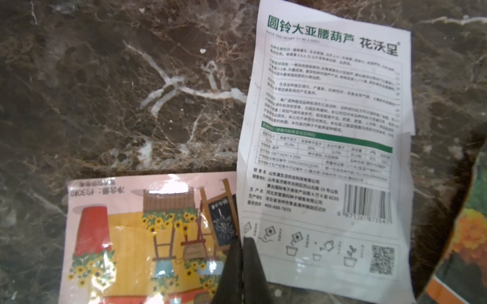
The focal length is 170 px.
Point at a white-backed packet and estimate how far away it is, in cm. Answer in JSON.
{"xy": [326, 132], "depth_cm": 11.2}
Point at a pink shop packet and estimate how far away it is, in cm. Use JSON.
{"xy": [147, 236], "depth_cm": 10.0}
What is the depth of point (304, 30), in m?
0.124
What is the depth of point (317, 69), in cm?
11.9
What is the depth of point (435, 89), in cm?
12.0
